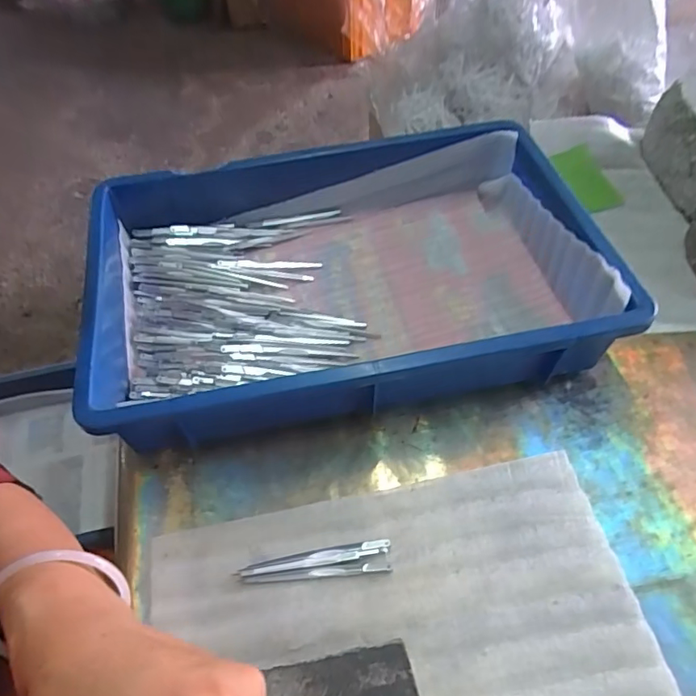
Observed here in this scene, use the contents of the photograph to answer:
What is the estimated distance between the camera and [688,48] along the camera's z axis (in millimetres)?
1007

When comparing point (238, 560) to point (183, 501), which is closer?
point (238, 560)

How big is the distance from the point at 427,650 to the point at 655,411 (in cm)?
27.3

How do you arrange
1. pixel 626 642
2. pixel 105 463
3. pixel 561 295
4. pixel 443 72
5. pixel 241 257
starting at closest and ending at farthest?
pixel 626 642
pixel 561 295
pixel 241 257
pixel 105 463
pixel 443 72

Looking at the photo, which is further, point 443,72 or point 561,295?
point 443,72

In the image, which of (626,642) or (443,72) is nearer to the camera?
(626,642)

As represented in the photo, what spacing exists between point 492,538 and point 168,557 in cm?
23.6

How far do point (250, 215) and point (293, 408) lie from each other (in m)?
0.27

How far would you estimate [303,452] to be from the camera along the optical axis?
0.42 metres

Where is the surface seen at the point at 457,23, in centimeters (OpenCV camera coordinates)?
(19.7, -58.4, 107.0)

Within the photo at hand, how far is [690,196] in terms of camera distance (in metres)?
0.58

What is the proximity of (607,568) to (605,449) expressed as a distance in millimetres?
99

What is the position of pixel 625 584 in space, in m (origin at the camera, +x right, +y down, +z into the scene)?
(0.187, 0.161, 0.343)

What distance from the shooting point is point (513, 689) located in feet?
0.98

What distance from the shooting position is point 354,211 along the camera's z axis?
0.60 m

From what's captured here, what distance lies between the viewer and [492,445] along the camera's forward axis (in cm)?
41.9

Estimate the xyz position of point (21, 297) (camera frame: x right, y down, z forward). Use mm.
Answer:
(-865, -126, 1375)

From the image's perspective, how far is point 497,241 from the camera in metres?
0.57

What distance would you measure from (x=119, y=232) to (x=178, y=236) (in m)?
0.06

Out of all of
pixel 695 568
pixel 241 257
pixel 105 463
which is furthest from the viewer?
pixel 105 463

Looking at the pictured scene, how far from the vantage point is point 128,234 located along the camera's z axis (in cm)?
55.4

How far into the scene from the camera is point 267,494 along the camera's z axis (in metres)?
0.40

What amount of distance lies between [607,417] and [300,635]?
0.980ft
